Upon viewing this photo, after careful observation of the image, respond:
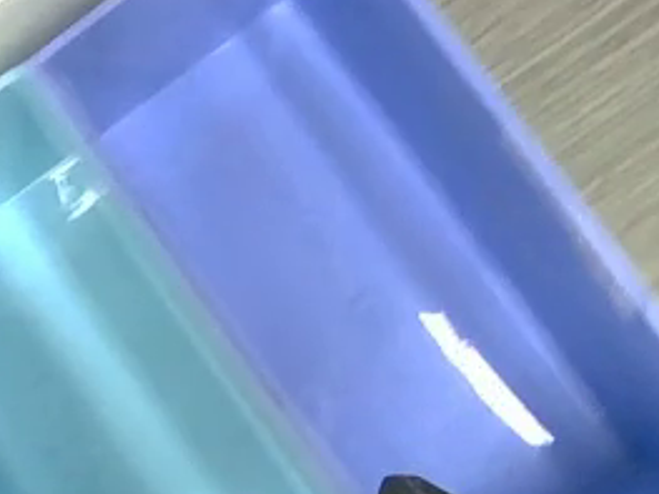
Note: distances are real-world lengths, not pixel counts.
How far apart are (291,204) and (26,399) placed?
0.305 ft

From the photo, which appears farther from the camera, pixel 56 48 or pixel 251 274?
pixel 251 274

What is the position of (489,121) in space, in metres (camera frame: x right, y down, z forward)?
(0.032, -0.025, 0.219)

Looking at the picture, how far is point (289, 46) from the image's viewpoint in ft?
0.928

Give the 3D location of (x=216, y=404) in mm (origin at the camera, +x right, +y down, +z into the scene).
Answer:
(-31, 44, 270)

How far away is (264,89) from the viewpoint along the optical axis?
0.282 m

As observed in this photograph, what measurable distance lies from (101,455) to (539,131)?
0.149 meters

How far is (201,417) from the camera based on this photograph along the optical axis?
270 millimetres

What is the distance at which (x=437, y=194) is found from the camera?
0.921 feet

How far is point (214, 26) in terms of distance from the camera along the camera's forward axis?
0.264 meters

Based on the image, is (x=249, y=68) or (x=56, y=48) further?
(x=249, y=68)

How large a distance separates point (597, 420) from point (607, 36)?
10.3cm

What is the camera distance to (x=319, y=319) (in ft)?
0.906

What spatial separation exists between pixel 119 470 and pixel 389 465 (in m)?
0.075

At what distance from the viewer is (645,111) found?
0.288 meters

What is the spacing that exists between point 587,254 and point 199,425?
0.371ft

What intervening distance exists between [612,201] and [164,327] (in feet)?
0.411

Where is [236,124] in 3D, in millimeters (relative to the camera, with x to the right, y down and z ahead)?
(-27, -34, 280)

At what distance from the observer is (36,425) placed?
0.268m

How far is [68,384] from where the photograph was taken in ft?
0.884
